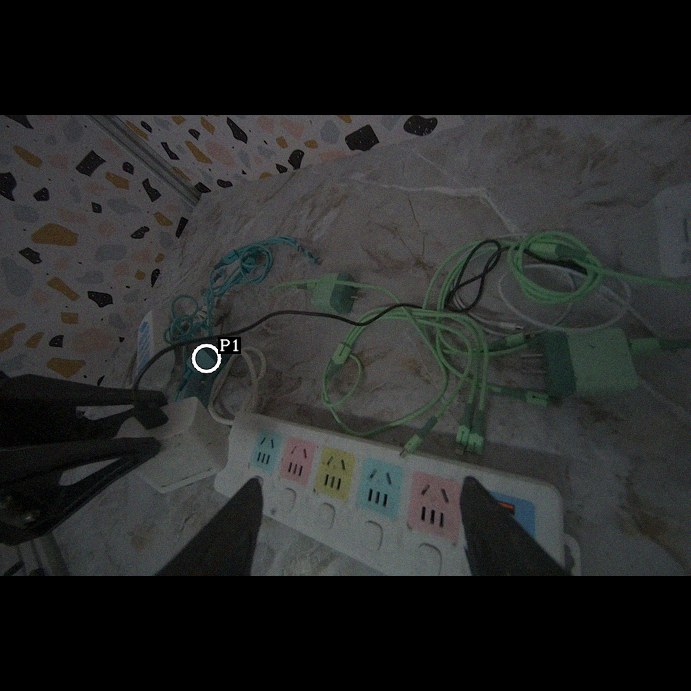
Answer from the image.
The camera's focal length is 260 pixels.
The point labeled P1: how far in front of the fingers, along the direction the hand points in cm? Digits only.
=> 25
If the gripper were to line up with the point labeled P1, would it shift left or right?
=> left
